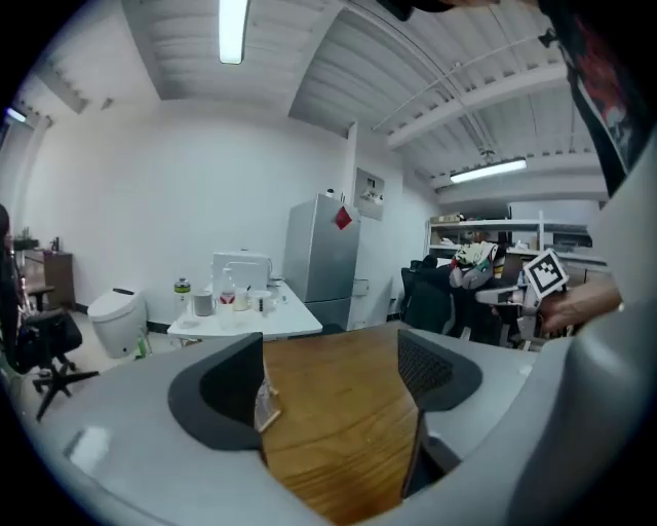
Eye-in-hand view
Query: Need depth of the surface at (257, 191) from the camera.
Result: Roughly 143 cm from the viewpoint.
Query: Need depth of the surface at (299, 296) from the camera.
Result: Roughly 124 cm from the viewpoint.
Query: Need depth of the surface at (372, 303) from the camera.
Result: Roughly 207 cm from the viewpoint.
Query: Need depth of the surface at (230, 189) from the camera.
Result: Roughly 131 cm from the viewpoint.
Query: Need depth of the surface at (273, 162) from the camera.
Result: Roughly 146 cm from the viewpoint.
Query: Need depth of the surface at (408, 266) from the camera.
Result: Roughly 252 cm from the viewpoint.
